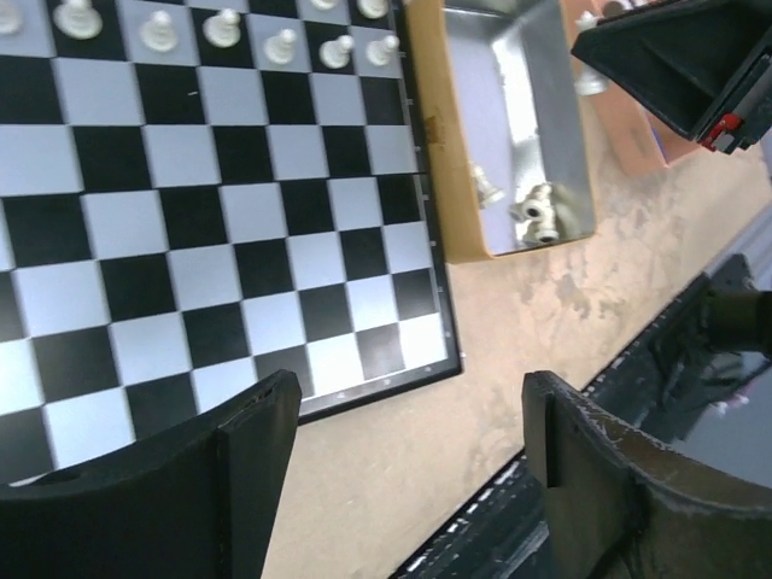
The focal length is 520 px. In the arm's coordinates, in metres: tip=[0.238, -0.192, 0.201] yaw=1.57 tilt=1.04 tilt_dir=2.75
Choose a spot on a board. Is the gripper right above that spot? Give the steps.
Board: at (182, 235)
Spot straight below the gripper: (259, 362)
Offset right in the picture ≈ -0.043 m
Offset up in the picture ≈ 0.066 m
Picture right, in the arm's axes = (cos(yaw), sin(yaw)) = (cos(1.57), sin(1.57)) = (0.001, 1.000)
Picture up, in the arm's axes = (-sin(yaw), cos(yaw)) = (-1.000, 0.001)
Move = offset right * picture right + offset up * picture up = -0.043 * (0.001, 1.000) + 0.066 * (-1.000, 0.001) = (-0.066, -0.043) m
Goal = tip + move = (0.238, -0.192) + (-0.066, -0.043) = (0.172, -0.235) m
Length of the move = sqrt((-0.066)^2 + (-0.043)^2) = 0.079 m
Lined up (within 0.02 m)? 0.079 >= 0.02, so no
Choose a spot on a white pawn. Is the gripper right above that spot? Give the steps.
White pawn: at (335, 51)
Spot straight below the gripper: (259, 362)
Offset right in the picture ≈ 0.034 m
Offset up in the picture ≈ 0.187 m
Picture right, in the arm's axes = (cos(yaw), sin(yaw)) = (cos(1.57), sin(1.57)) = (0.001, 1.000)
Picture up, in the arm's axes = (-sin(yaw), cos(yaw)) = (-1.000, 0.001)
Move = offset right * picture right + offset up * picture up = 0.034 * (0.001, 1.000) + 0.187 * (-1.000, 0.001) = (-0.187, 0.034) m
Goal = tip + move = (0.238, -0.192) + (-0.187, 0.034) = (0.051, -0.158) m
Length of the move = sqrt((-0.187)^2 + 0.034^2) = 0.190 m
Lined up (within 0.02 m)? 0.190 >= 0.02, so no
